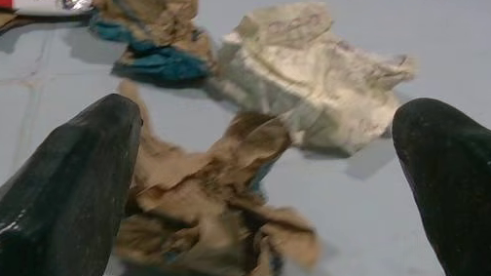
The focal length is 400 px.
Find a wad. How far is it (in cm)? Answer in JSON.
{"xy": [209, 209], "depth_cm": 14.0}
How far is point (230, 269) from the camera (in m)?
0.145
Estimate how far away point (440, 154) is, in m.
0.080
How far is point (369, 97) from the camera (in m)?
0.255
